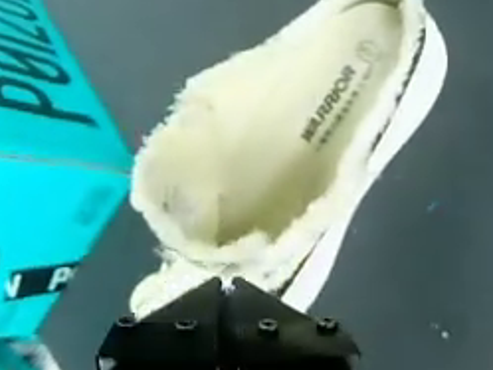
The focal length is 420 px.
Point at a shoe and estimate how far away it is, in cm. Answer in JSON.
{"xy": [307, 161], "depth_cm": 23.5}
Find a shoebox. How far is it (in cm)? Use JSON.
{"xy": [8, 157], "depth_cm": 25.2}
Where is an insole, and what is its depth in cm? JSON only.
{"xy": [299, 103], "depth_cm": 23.7}
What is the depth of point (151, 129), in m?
0.35
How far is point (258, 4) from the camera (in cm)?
30.5
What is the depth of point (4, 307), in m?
0.35
